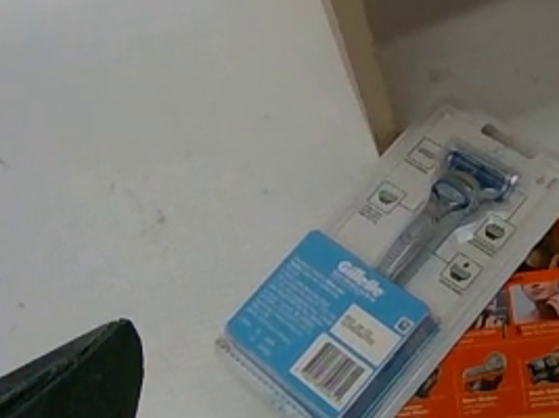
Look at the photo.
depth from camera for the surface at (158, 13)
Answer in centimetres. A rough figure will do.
Around 61 cm.
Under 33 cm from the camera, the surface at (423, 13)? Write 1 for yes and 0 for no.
0
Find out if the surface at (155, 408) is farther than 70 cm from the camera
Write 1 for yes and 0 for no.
0
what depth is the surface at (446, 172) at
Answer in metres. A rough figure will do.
The camera is 0.43 m from the surface at (446, 172).
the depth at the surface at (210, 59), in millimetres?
572 mm from the camera.
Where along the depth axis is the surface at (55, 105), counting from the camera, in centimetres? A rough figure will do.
Looks like 59 cm.
